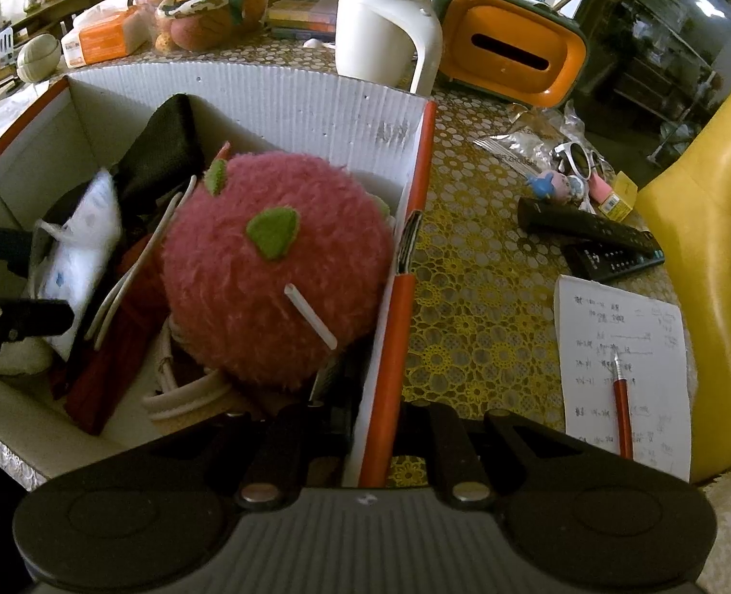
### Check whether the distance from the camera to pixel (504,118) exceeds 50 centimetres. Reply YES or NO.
NO

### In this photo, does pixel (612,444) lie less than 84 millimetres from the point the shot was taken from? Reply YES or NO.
NO

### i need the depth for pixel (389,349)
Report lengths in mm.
101

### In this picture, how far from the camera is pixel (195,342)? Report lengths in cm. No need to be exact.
12

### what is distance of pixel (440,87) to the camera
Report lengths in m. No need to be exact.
0.39

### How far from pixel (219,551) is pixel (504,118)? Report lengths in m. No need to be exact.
0.47

